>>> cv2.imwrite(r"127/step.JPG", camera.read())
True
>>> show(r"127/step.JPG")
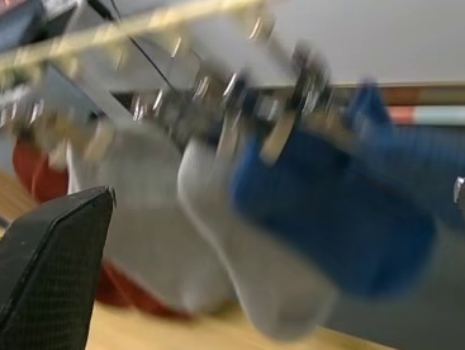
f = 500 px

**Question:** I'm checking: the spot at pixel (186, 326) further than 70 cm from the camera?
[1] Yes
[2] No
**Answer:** 2

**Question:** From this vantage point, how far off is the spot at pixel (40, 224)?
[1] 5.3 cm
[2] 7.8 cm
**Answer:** 2

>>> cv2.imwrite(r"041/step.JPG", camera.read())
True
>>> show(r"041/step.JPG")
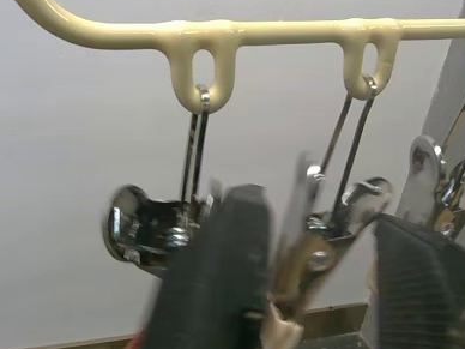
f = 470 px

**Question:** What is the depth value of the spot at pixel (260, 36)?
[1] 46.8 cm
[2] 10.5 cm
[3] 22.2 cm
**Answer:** 2

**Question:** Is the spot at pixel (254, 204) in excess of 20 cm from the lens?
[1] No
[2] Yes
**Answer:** 1

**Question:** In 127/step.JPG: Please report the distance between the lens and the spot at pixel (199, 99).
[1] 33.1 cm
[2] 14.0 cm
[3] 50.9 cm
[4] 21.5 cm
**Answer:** 4

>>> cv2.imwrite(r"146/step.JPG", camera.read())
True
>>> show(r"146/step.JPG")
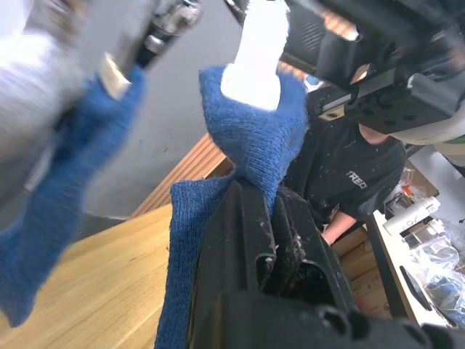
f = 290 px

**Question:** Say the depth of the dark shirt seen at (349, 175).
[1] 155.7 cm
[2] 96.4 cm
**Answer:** 2

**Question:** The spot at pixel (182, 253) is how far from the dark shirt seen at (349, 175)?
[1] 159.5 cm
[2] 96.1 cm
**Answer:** 2

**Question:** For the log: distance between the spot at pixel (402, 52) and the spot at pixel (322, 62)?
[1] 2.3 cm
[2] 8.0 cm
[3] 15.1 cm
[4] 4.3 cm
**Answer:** 4

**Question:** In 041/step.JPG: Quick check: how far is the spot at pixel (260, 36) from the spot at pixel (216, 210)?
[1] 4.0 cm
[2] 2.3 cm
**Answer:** 1

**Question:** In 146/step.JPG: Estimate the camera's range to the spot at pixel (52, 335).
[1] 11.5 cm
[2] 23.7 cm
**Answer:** 2

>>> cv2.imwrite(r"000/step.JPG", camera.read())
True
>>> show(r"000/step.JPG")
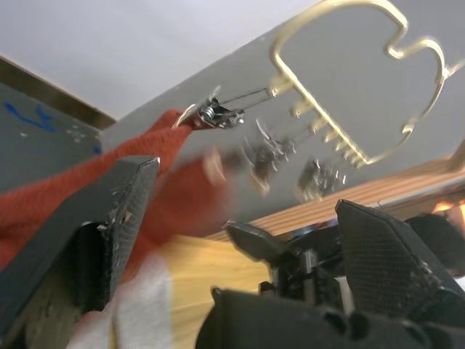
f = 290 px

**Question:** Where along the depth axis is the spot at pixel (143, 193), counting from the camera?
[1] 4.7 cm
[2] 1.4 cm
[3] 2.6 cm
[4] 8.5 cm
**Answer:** 4

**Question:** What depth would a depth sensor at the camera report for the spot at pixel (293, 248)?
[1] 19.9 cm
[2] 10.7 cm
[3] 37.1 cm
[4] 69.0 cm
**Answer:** 1

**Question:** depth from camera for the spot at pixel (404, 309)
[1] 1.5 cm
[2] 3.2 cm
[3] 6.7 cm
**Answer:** 3

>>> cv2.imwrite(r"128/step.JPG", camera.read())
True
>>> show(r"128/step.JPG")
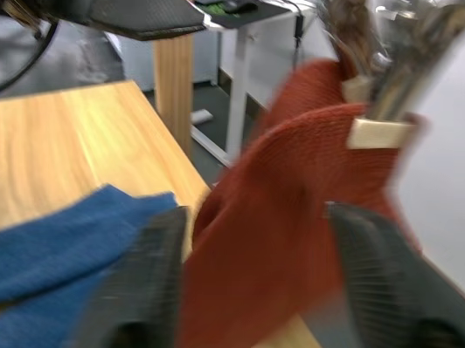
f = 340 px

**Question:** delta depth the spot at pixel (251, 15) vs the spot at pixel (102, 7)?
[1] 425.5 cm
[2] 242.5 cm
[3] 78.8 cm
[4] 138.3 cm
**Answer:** 3

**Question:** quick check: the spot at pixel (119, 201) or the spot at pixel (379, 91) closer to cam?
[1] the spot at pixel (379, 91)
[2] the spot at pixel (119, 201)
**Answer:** 1

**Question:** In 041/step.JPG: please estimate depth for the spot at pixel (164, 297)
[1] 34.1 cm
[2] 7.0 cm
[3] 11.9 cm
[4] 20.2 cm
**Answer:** 2

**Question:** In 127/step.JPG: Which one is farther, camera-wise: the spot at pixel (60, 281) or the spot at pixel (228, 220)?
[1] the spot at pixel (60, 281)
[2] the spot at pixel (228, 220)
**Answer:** 2

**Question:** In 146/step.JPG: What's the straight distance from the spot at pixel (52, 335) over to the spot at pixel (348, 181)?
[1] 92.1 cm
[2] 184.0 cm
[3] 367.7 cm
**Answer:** 1

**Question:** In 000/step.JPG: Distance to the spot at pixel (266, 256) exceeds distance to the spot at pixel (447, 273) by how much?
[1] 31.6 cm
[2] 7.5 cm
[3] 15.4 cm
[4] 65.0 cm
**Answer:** 3

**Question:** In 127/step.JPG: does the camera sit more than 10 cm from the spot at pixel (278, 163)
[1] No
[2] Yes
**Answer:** 2

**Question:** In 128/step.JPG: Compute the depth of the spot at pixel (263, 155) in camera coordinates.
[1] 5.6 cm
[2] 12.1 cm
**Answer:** 2

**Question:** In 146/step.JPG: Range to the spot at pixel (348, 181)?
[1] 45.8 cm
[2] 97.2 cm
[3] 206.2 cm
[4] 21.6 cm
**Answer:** 2

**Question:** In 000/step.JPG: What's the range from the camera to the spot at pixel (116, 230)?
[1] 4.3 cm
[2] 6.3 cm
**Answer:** 2

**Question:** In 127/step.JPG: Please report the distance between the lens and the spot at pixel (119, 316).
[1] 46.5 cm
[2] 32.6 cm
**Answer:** 1

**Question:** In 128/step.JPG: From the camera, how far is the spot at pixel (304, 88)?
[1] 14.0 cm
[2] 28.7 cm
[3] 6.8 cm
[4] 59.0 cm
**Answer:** 1

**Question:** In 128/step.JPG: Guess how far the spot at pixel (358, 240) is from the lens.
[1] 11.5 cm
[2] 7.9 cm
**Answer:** 2

